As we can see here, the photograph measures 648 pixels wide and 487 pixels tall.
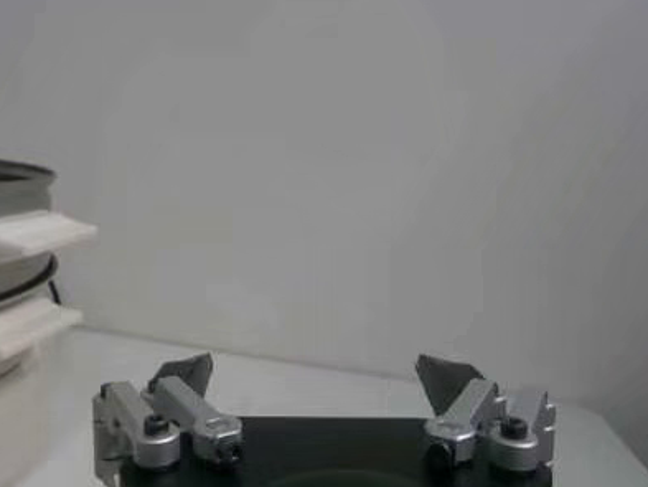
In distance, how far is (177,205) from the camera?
62.9 centimetres

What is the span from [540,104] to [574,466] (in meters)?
0.35

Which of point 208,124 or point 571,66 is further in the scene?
point 208,124

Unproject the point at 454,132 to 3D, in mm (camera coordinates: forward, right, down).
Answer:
(574, 136, -116)

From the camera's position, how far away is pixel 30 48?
0.62m

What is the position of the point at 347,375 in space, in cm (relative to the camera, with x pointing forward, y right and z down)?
(62.7, 2.5, 15.2)

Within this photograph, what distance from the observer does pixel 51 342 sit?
622 millimetres

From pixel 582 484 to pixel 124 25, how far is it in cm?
64.9

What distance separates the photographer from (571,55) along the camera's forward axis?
0.55 meters

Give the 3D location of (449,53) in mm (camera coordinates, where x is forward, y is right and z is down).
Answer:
(560, 128, -195)

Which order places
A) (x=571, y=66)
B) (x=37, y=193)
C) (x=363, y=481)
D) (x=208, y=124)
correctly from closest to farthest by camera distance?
(x=363, y=481) < (x=37, y=193) < (x=571, y=66) < (x=208, y=124)

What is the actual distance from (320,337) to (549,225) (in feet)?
0.92

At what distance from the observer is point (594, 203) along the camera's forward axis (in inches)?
22.46

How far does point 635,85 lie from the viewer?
0.54 m

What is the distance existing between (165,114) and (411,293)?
0.35 meters

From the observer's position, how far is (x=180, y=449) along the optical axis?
0.467 feet

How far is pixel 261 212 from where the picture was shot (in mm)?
617

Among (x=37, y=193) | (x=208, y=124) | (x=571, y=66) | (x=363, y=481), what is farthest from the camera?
(x=208, y=124)

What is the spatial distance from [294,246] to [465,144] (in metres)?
0.22

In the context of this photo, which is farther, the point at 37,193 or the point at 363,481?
the point at 37,193

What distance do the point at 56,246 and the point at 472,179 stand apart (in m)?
0.42

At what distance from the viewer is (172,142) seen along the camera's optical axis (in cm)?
61.7

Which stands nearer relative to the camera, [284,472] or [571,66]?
[284,472]
